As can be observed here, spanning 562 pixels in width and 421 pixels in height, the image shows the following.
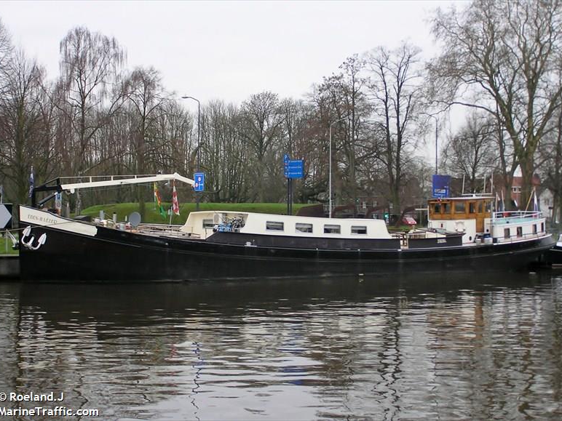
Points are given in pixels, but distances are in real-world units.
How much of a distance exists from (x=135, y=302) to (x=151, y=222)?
36.6m

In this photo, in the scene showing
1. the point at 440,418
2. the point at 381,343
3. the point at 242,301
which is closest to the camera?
the point at 440,418

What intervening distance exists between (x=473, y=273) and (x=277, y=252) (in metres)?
11.4

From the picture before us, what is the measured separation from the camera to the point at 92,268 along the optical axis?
27064 mm

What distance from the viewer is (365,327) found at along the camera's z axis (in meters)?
17.8

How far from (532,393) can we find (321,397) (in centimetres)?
358

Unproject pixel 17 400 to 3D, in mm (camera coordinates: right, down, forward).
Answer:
(-4250, 3060, 10815)

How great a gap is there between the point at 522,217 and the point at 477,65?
1267 centimetres

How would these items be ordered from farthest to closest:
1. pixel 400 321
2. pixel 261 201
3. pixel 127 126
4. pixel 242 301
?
pixel 261 201 > pixel 127 126 > pixel 242 301 > pixel 400 321

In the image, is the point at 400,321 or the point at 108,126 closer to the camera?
the point at 400,321

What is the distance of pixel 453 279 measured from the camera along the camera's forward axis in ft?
105

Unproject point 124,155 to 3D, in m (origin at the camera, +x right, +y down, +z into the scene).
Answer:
(-11.34, -4.02, 48.74)

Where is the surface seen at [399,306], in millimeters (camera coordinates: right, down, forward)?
(3913, 3178, 22155)

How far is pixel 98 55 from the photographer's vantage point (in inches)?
1881

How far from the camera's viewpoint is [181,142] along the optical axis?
5860 cm

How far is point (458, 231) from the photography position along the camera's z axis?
1408 inches

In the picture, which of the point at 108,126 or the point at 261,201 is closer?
the point at 108,126

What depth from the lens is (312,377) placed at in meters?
12.4

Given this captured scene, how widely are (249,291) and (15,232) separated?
67.7 ft

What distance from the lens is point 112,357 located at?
13929 mm

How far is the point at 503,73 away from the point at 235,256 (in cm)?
2641

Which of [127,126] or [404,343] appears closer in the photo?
[404,343]

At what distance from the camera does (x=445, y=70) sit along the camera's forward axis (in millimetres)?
45046
